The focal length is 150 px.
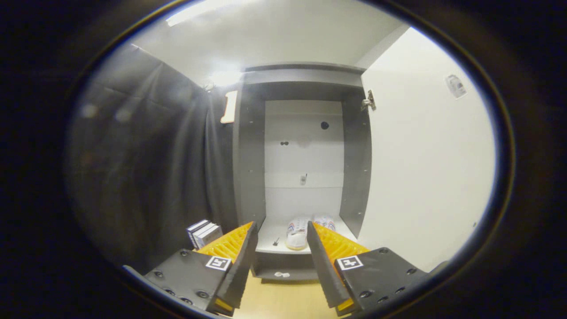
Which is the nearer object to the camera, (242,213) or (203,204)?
(242,213)

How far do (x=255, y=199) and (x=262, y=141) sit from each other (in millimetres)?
266

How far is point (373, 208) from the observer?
319 mm

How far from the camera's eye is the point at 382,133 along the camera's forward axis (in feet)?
0.94

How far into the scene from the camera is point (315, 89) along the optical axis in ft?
1.39

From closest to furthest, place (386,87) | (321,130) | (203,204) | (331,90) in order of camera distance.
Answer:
(386,87) < (331,90) < (321,130) < (203,204)

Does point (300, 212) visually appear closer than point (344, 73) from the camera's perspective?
No

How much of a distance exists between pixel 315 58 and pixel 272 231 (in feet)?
6.26

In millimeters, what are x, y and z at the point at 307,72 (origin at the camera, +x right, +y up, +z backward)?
(59, 313, -341)

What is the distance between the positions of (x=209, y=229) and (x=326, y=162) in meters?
0.65

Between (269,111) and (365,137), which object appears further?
(269,111)

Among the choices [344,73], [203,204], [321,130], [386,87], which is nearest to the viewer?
[386,87]

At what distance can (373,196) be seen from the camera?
12.86 inches

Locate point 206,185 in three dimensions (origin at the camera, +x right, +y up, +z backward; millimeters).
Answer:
(-577, -168, -915)

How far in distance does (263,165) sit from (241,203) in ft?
0.95

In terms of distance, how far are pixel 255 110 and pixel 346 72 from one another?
34.0 cm

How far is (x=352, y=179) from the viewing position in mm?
496

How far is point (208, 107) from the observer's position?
3.051 ft

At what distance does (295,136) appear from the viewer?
619 millimetres

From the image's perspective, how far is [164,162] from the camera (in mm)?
578

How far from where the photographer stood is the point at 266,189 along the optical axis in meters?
0.63

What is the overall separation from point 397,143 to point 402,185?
0.10 meters

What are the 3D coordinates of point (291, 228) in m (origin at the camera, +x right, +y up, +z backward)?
(0.013, -0.251, -0.457)
